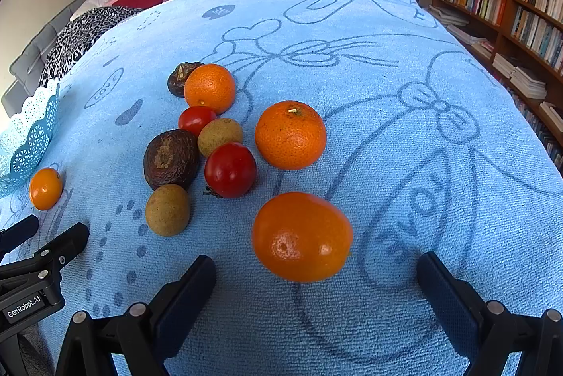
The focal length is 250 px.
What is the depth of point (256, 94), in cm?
17.9
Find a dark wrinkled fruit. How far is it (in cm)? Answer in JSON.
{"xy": [171, 158], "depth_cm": 12.3}
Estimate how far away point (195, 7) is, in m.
0.355
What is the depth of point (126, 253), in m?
0.106
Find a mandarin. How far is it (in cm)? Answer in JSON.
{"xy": [210, 86], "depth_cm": 14.8}
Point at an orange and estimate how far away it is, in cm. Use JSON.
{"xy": [301, 237], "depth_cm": 8.6}
